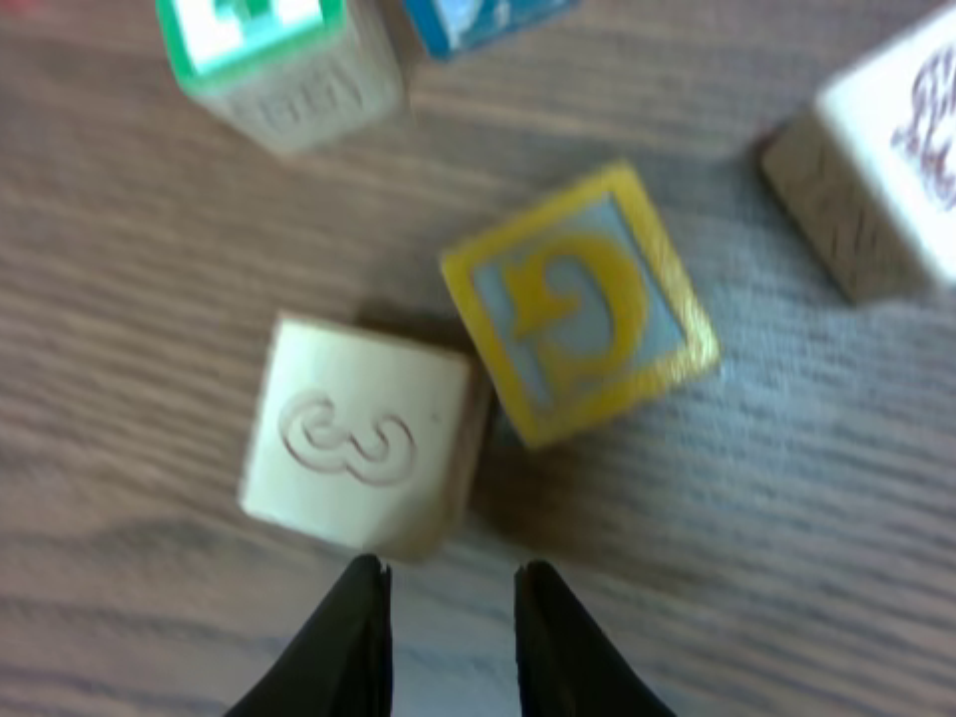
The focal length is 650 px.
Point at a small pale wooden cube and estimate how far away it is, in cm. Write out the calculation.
Location: (375, 401)
Edges: (343, 545), (389, 337)
Size in the image = sqrt((389 - 343)^2 + (545 - 337)^2) = 213 px
Physical size ≈ 3.1 cm
Distance from the camera = focal length * physical size / size in the image = 650 * 3.1 / 213 = 9.5 cm
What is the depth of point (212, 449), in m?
0.131
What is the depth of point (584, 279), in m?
0.088
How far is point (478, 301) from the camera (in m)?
0.090
